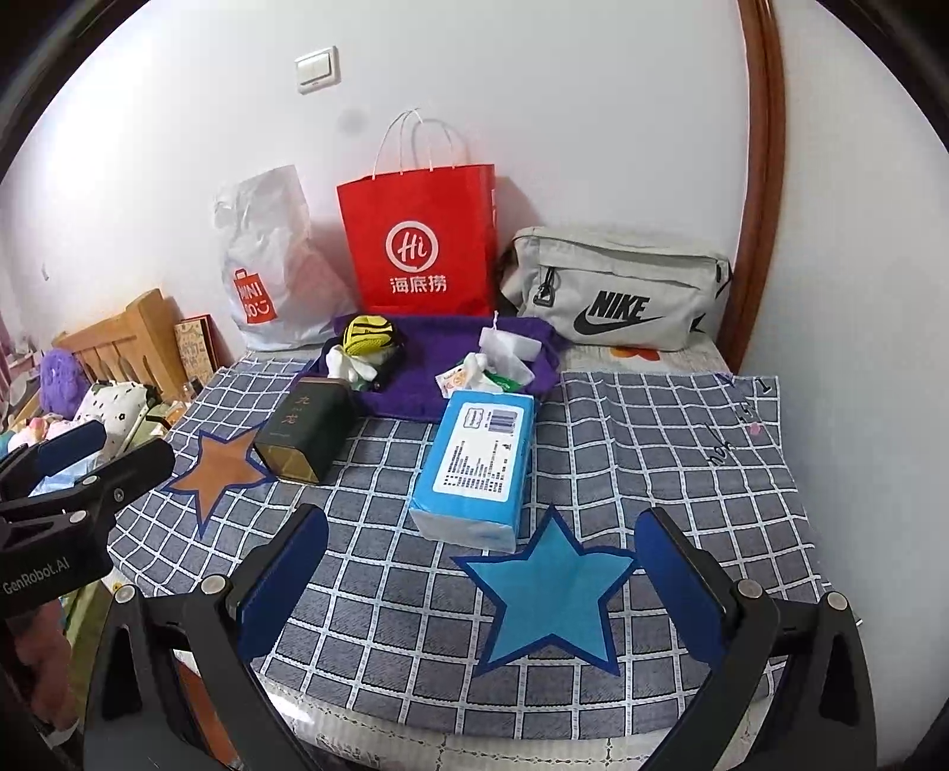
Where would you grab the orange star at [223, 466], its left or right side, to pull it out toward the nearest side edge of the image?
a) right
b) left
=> b
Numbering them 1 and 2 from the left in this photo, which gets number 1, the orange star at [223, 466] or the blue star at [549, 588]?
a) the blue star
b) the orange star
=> b
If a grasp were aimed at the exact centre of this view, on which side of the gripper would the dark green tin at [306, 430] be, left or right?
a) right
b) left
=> b
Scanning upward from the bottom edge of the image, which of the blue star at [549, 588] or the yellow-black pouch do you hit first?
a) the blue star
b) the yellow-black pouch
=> a
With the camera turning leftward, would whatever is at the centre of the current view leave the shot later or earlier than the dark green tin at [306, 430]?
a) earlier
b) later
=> a
